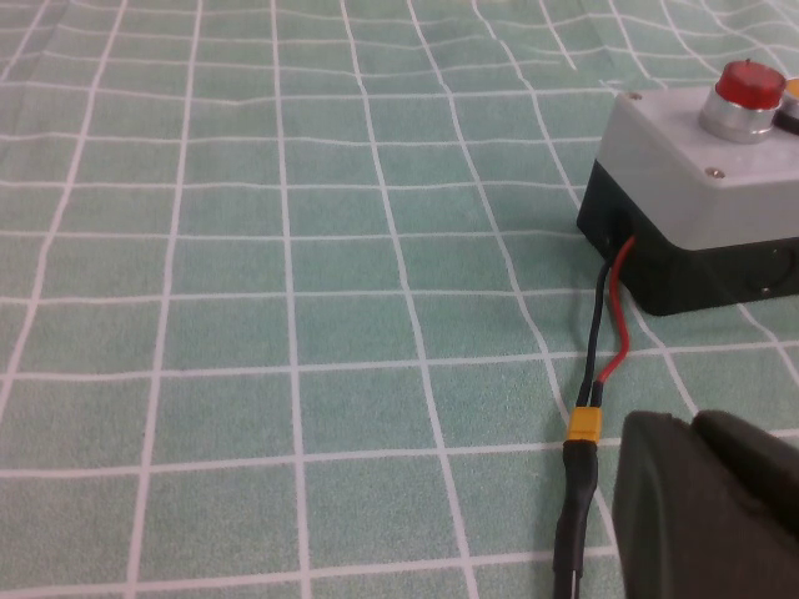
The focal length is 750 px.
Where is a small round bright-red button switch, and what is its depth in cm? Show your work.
Location: (750, 84)
Edges: (722, 74), (780, 96)
Span in pixels = sqrt((780 - 722)^2 + (96 - 74)^2) = 62 px
True span ≈ 2.3 cm
Depth = focal length * true span / span in pixels = 750 * 2.3 / 62 = 27.8 cm
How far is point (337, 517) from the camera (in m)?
0.237
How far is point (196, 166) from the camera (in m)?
0.369
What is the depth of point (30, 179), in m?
0.350
